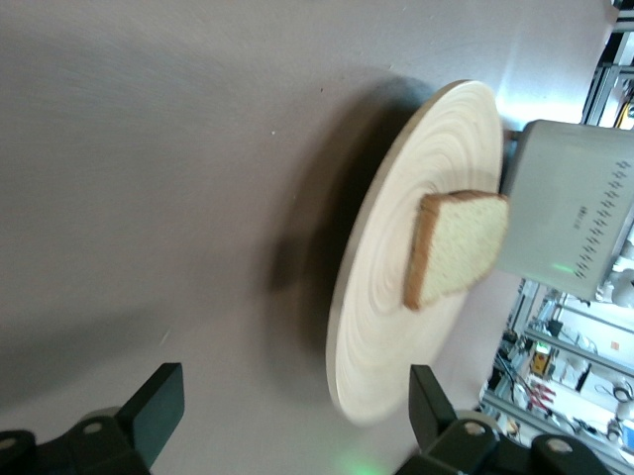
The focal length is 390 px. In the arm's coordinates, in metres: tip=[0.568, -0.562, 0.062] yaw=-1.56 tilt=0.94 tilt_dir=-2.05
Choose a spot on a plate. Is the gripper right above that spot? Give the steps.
Plate: pixel (448, 148)
Where the gripper would land: (204, 324)
Error right in the picture ≈ 0.239 m
Error up in the picture ≈ 0.048 m
Picture right, in the arm's axes = (cos(yaw), sin(yaw)) = (cos(-1.56), sin(-1.56)) = (0.011, -1.000)
Picture up, in the arm's axes = (-sin(yaw), cos(yaw)) = (1.000, 0.011)
Move = error right × picture right + error up × picture up = 0.239 × (0.011, -1.000) + 0.048 × (1.000, 0.011) = (0.051, -0.238) m
New position = tip + move = (0.568, -0.562) + (0.051, -0.238) = (0.619, -0.800) m
Distance to move = √(0.051² + (-0.238)²) = 0.243 m
Lined up (within 0.02 m)? 0.243 ≥ 0.02, so no
